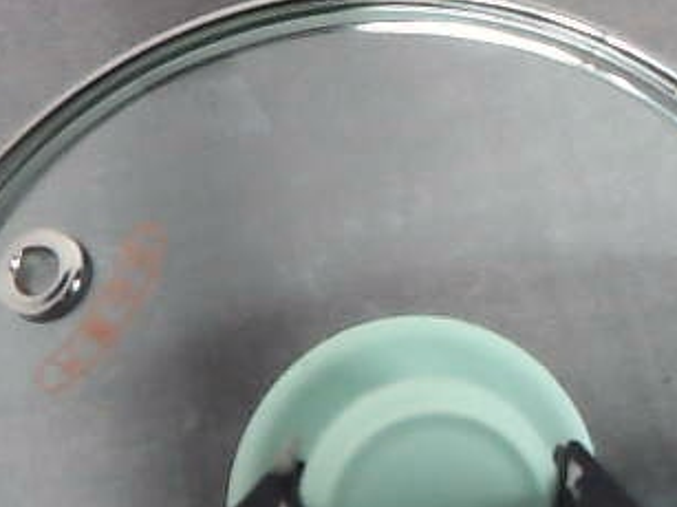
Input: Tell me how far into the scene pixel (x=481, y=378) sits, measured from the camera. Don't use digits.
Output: five inches
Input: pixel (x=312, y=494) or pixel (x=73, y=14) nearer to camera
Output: pixel (x=312, y=494)
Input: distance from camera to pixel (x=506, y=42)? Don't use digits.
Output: six inches
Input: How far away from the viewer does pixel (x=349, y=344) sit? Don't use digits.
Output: five inches
